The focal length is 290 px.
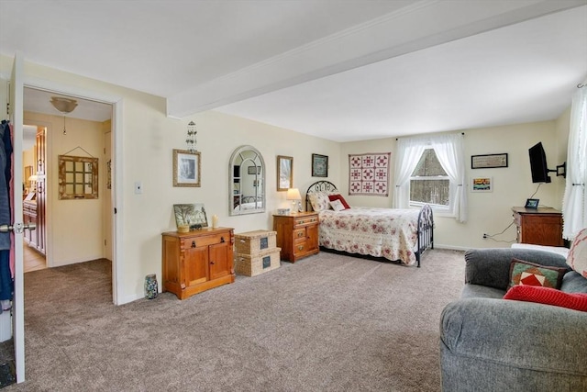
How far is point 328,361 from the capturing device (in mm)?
2008

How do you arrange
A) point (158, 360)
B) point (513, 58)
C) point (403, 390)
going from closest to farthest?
point (403, 390)
point (158, 360)
point (513, 58)

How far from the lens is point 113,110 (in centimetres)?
307

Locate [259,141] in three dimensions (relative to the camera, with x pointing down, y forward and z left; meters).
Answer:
(-0.89, 4.74, 0.56)

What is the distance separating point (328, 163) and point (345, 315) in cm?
427

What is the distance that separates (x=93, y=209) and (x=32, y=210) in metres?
1.48

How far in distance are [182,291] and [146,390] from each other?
4.71 ft

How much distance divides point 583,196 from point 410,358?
8.14 ft

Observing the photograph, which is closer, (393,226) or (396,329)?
(396,329)

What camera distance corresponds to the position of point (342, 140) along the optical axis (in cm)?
674

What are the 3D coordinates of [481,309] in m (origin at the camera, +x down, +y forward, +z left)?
(0.46, 1.16, -0.75)

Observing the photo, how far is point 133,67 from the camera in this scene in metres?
2.60

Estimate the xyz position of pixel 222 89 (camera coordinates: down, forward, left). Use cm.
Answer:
(-106, 289, 71)

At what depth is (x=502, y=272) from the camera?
2133 millimetres

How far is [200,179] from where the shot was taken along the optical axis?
384cm

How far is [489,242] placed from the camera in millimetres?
5234

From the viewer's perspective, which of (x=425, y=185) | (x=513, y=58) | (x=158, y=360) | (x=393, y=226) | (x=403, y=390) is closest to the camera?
(x=403, y=390)

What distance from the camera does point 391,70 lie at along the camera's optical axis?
8.72 ft

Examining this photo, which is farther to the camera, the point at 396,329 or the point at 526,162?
the point at 526,162

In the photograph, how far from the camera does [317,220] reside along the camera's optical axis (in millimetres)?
5234

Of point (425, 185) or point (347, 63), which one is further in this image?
point (425, 185)

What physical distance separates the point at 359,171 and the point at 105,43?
5452mm

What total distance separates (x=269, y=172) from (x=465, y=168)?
368 centimetres
